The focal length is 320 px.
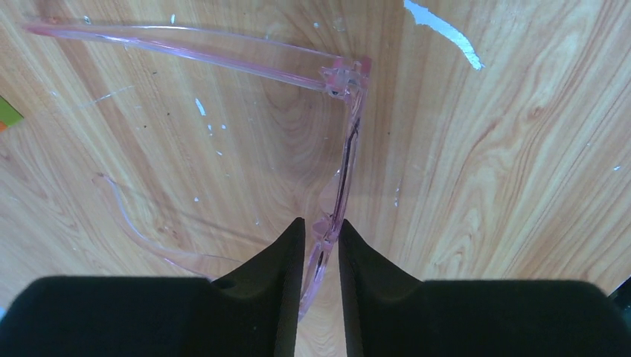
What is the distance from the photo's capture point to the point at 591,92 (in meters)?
0.105

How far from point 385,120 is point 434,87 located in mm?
23

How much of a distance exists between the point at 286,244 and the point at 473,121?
0.274 feet

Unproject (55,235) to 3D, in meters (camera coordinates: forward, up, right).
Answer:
(0.282, -0.048, -0.236)

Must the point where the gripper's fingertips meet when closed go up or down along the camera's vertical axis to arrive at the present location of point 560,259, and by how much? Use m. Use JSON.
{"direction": "down", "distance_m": 0.021}

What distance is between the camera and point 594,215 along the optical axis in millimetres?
138

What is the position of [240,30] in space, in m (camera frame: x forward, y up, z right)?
(0.118, 0.056, -0.030)

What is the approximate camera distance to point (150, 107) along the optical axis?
0.155 meters

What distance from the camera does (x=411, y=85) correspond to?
0.118m

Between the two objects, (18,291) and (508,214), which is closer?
(508,214)

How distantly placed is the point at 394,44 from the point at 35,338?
11.3 cm

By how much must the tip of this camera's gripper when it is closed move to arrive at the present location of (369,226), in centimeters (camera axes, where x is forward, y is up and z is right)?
(2.8, -0.6, 2.7)

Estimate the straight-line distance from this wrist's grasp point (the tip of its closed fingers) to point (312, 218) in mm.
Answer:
34

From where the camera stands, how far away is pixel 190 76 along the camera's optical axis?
0.450ft

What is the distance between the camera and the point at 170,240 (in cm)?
24.0

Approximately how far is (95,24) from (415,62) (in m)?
0.129

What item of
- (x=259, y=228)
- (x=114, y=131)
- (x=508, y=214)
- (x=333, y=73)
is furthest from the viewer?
(x=259, y=228)

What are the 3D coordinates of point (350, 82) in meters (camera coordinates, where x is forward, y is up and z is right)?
(0.122, 0.038, 0.011)

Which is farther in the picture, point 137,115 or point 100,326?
point 137,115

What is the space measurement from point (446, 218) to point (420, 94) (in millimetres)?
70

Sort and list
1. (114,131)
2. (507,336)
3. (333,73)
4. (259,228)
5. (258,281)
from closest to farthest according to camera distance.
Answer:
(507,336) → (258,281) → (333,73) → (114,131) → (259,228)

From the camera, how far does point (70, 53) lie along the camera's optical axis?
14.4cm

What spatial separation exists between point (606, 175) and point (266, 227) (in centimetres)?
16.7

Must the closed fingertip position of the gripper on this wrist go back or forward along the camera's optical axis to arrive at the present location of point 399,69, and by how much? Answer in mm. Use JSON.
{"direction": "back", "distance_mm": 35}

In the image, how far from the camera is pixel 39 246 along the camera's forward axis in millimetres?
308

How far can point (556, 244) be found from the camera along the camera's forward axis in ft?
0.507
